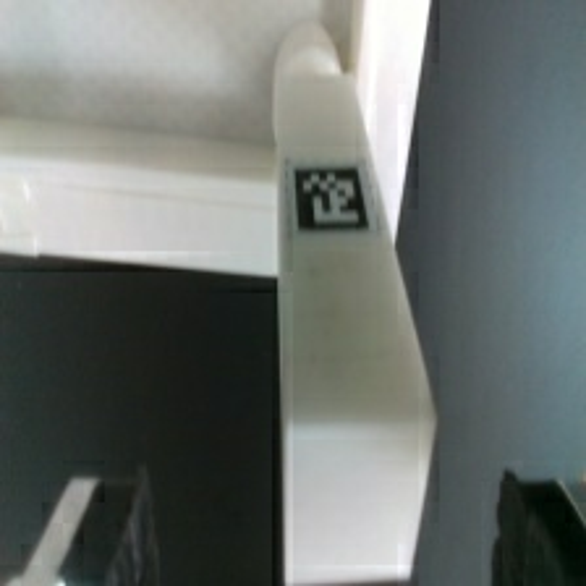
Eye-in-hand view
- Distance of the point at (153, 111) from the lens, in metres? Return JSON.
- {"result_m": 0.206}
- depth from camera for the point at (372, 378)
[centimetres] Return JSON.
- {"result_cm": 9.0}
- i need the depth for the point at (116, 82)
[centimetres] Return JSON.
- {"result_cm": 20.1}
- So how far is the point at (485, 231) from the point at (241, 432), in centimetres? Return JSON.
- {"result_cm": 16.6}
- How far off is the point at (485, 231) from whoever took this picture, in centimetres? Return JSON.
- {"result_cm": 23.8}
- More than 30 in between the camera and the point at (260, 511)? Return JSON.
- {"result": false}
